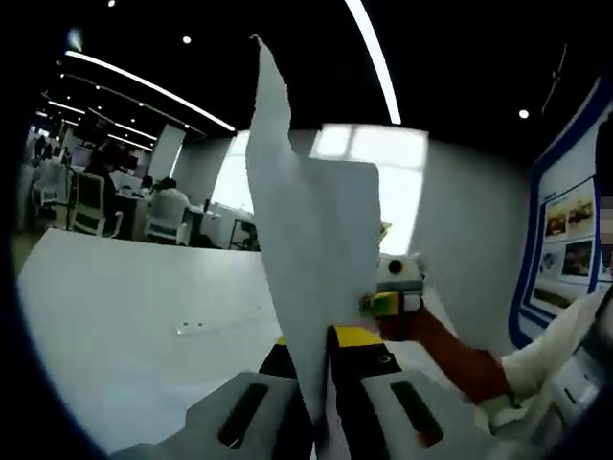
camera depth of the surface at x=401, y=308: 0.23 m.
camera depth of the surface at x=403, y=241: 2.37 m.
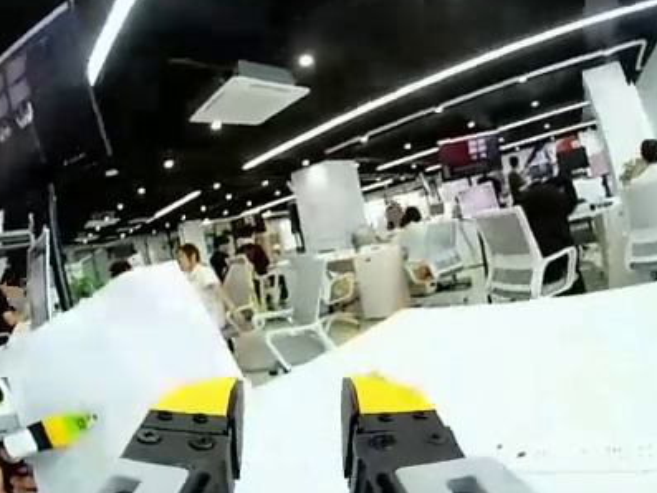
camera depth of the surface at x=313, y=325: 1.91 m.
camera depth of the dark screen seen at x=27, y=111: 0.49 m.
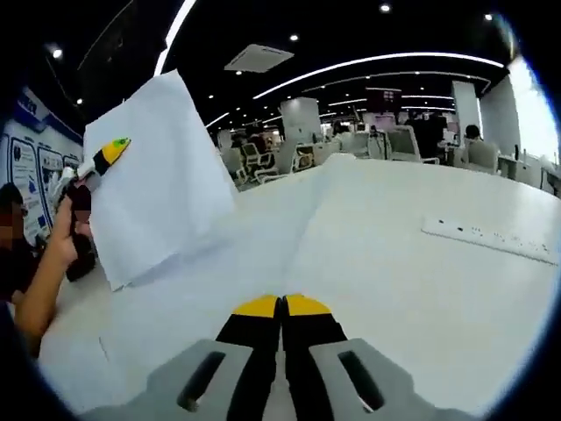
camera depth of the flat sheets seen at x=263, y=237: 0.25 m.
camera depth of the bench seen at x=422, y=281: 0.12 m.
